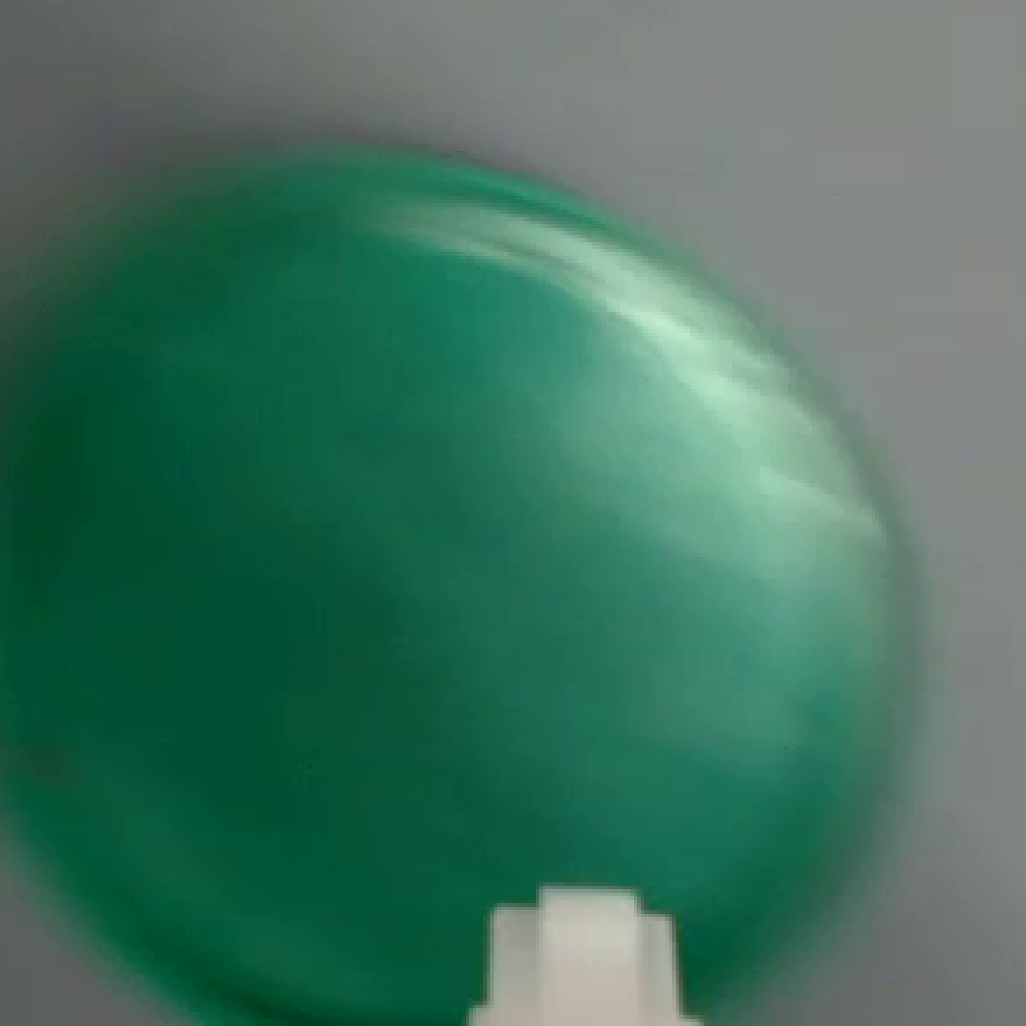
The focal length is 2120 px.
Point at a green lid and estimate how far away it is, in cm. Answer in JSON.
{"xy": [418, 569], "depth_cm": 19.5}
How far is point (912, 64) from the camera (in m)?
0.181
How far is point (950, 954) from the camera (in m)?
0.209
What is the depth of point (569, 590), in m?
0.195
